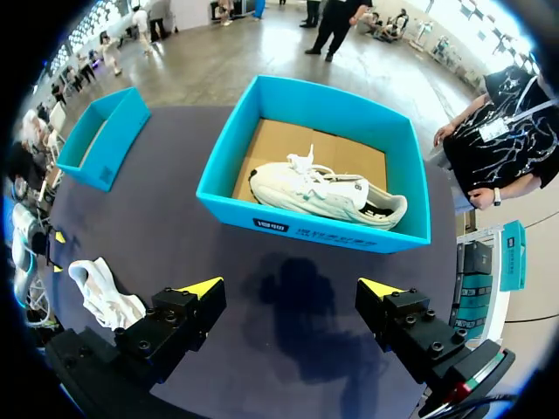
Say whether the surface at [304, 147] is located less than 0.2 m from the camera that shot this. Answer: no
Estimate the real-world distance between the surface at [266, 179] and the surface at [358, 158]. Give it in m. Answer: Roughly 0.255 m in a straight line.
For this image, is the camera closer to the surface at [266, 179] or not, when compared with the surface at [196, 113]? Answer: yes
